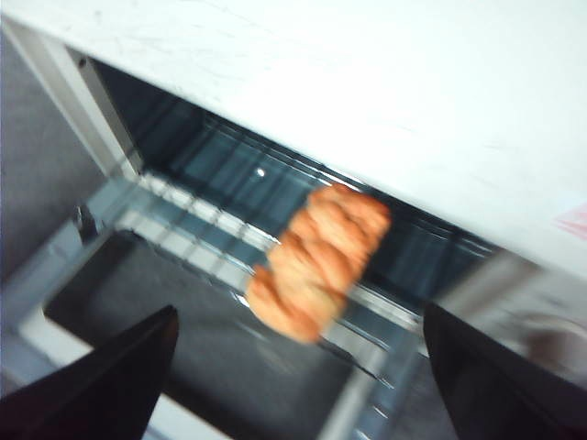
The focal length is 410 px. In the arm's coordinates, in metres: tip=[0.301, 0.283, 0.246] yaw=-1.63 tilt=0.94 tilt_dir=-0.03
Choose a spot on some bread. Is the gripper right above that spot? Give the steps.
Bread: at (326, 245)
Going straight down, the gripper lands at: (310, 417)
Gap right in the image: about 0.012 m
Gap up in the image: about 0.075 m
Image right, in the arm's axes = (cos(yaw), sin(yaw)) = (cos(-1.63), sin(-1.63)) = (-0.059, -0.998)
Image up, in the arm's axes = (-sin(yaw), cos(yaw)) = (0.998, -0.059)
Move = gap right * image right + gap up * image up = 0.012 * (-0.059, -0.998) + 0.075 * (0.998, -0.059) = (0.074, -0.016) m
Target = tip + move = (0.301, 0.283) + (0.074, -0.016) = (0.375, 0.267) m
Length of the move = sqrt(0.074^2 + (-0.016)^2) = 0.076 m
Lined up (within 0.02 m)? 0.076 >= 0.02, so no
